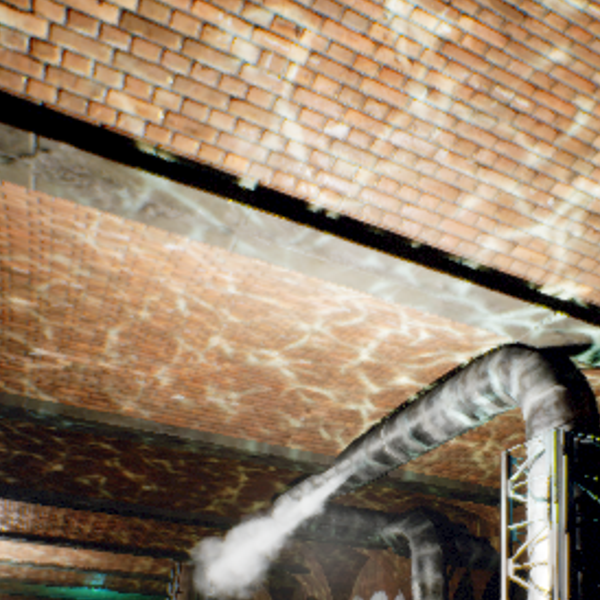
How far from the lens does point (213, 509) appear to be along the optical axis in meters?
13.6

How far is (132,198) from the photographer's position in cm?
495

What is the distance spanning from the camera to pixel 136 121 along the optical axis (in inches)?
182

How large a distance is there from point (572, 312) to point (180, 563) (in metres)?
17.4

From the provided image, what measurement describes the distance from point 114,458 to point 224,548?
705cm

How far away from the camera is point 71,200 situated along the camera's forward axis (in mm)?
5066

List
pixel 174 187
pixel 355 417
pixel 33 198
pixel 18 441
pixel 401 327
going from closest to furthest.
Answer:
pixel 174 187, pixel 33 198, pixel 401 327, pixel 355 417, pixel 18 441

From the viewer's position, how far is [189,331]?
299 inches

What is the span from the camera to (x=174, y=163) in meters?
4.82

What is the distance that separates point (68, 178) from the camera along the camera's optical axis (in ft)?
16.0

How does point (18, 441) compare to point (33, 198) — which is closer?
point (33, 198)

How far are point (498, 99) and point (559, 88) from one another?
1.17 ft

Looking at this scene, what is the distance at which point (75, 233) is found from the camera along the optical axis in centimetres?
606

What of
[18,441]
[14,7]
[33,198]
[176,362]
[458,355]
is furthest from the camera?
[18,441]

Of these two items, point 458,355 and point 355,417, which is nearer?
point 458,355

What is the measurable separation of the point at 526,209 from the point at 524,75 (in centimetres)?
100

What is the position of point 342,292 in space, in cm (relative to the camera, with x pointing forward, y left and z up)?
(612, -39, 2)

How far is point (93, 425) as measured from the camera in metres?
9.07

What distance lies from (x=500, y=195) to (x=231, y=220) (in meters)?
1.81

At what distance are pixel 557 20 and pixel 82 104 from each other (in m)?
2.68

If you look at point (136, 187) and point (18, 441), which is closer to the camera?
point (136, 187)

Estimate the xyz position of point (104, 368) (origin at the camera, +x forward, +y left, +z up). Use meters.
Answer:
(8.34, 2.14, -0.86)

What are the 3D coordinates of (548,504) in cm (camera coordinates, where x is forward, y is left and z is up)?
(486, -186, -153)
